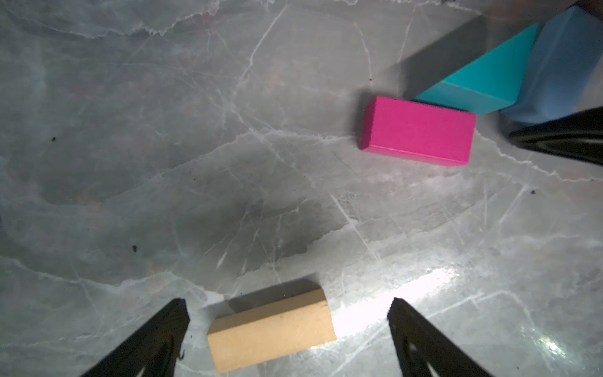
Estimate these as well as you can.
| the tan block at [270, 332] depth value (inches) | 5.0 |
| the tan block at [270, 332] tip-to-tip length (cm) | 7.6 |
